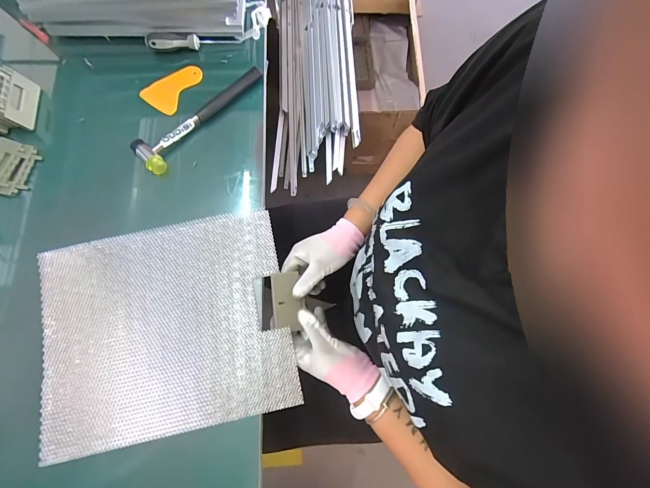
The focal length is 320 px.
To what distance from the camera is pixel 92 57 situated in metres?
0.577

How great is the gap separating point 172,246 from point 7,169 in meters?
0.289

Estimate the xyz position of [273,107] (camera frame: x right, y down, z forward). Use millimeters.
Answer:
(-170, -445, 1028)

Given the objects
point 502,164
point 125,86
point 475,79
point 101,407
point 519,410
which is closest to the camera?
point 519,410

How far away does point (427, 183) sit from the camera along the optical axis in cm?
29.1

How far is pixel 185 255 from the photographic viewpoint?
455 millimetres

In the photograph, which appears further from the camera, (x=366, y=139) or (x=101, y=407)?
(x=366, y=139)

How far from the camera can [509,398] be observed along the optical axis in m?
0.218

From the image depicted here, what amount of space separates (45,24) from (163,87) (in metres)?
0.218

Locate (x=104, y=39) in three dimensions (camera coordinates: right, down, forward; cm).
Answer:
(-39.5, -36.6, 55.2)

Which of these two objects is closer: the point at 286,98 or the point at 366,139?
the point at 286,98

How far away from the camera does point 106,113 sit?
677 millimetres

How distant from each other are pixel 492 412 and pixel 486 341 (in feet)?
0.157

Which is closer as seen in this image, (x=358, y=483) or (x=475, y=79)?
(x=475, y=79)

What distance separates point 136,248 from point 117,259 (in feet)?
0.097

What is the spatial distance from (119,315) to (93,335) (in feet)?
0.132

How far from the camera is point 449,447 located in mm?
259

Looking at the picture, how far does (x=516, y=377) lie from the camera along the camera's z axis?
21.8 cm

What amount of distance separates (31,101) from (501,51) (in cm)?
67.8

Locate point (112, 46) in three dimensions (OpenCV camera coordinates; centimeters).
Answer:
(-38.7, -36.0, 56.2)

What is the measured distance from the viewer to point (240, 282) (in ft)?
1.479

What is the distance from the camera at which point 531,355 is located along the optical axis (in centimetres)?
21.8

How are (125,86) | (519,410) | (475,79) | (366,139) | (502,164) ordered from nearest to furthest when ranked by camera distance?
(519,410) < (502,164) < (475,79) < (125,86) < (366,139)
